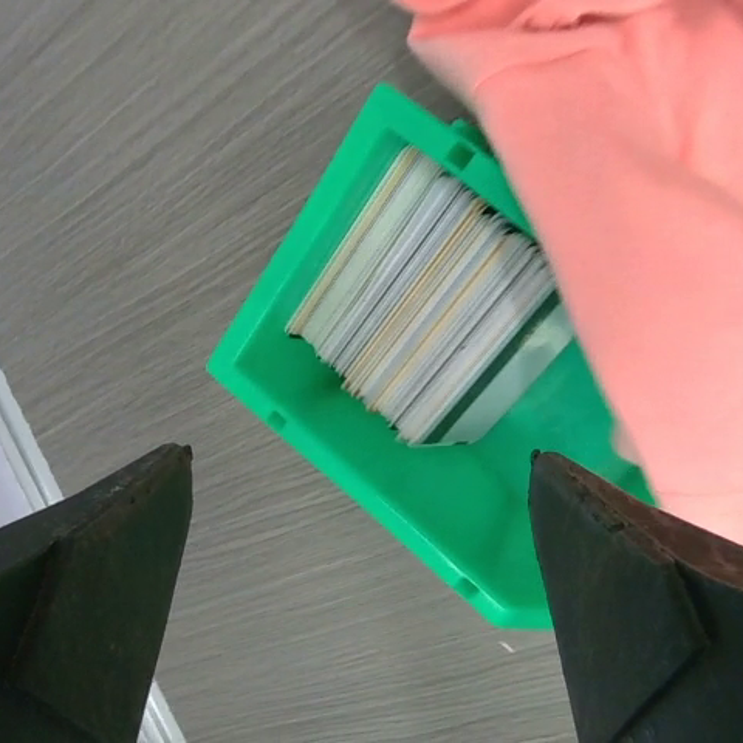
Measured against the claw, the green tray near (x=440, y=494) lies right.
From the end effector fingertips to the pink cloth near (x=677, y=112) it is 0.162 m.
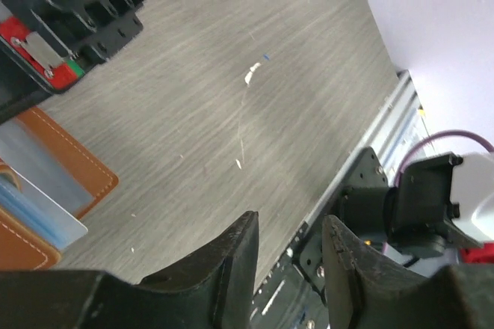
Measured against the claw, the wallet lies left.
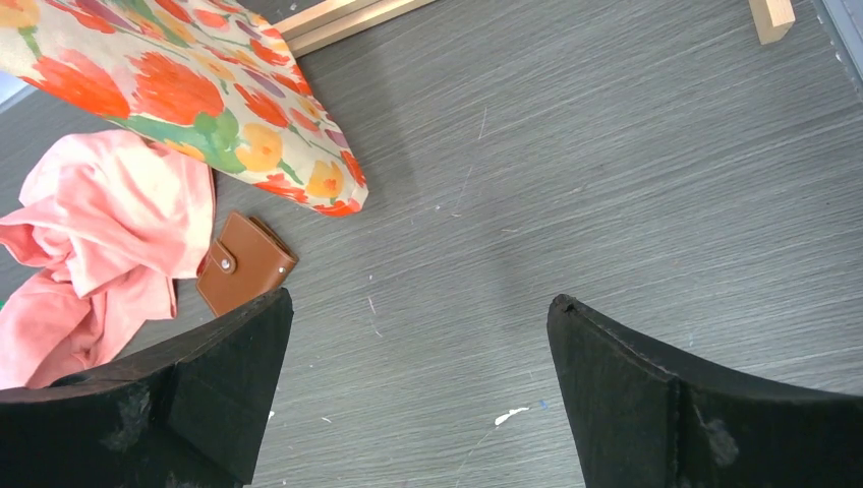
Measured against the claw, the wallet lies left.
